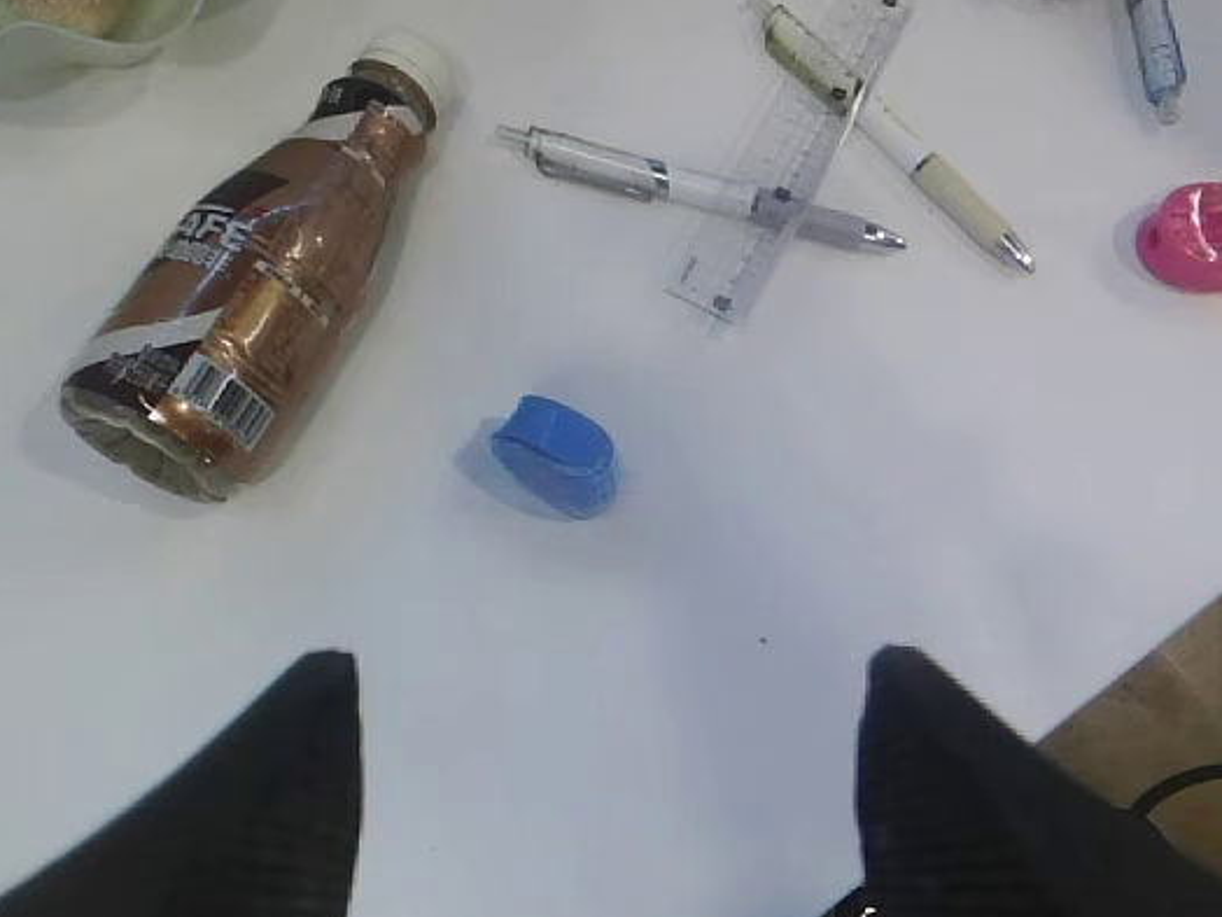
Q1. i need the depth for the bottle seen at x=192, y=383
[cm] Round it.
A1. It's roughly 31 centimetres from the lens.

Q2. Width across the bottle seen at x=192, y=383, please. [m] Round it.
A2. Close to 0.05 metres.

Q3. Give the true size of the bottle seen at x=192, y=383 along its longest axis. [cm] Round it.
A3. I'd say 17 centimetres.

